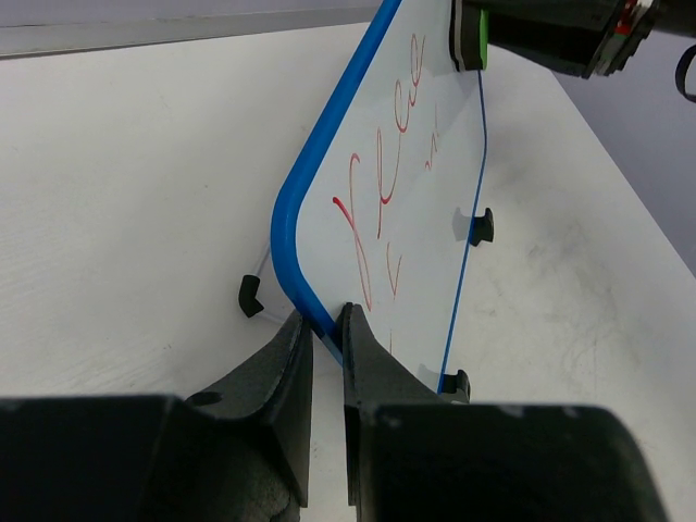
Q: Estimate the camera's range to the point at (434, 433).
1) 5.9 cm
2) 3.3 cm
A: 2
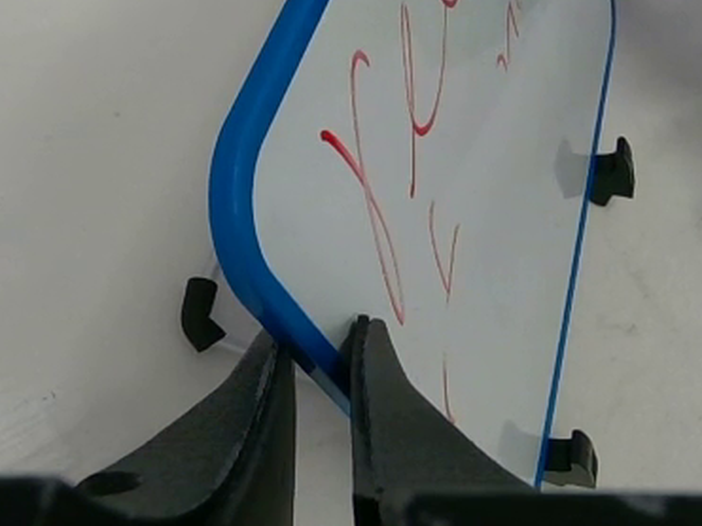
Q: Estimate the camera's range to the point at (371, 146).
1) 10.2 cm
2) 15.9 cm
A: 2
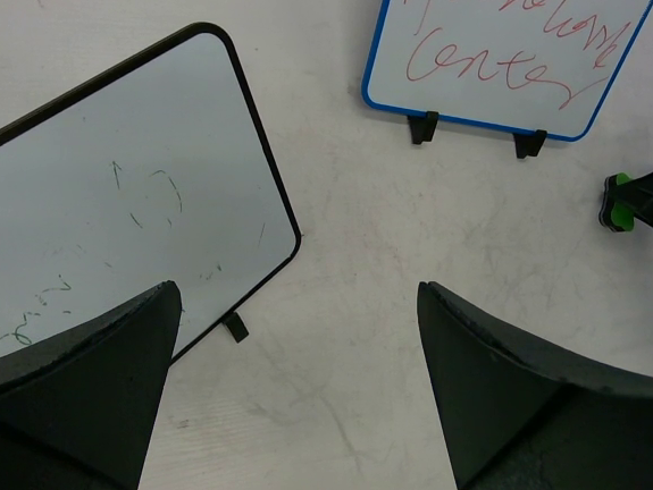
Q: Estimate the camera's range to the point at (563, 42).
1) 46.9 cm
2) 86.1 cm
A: 1
